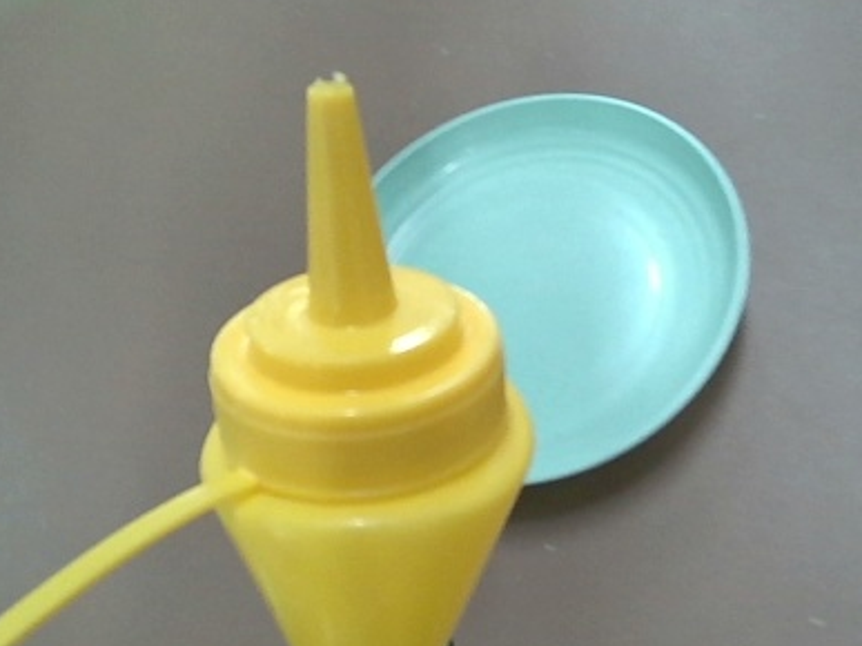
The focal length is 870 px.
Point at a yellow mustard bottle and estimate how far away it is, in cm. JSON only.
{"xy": [375, 422], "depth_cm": 9.6}
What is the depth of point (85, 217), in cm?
53.8
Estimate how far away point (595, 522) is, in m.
0.349
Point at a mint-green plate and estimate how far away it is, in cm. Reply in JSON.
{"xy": [578, 210], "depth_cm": 40.9}
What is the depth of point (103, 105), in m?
0.582
